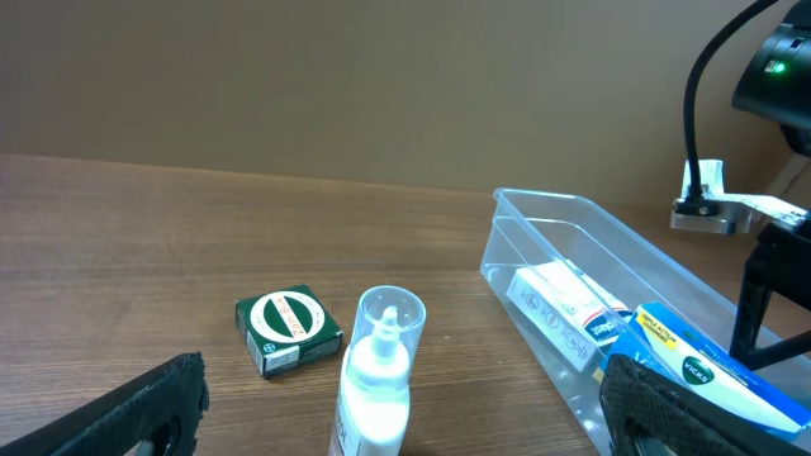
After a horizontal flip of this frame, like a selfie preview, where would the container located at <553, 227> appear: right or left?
Left
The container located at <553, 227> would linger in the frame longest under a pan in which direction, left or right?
Right
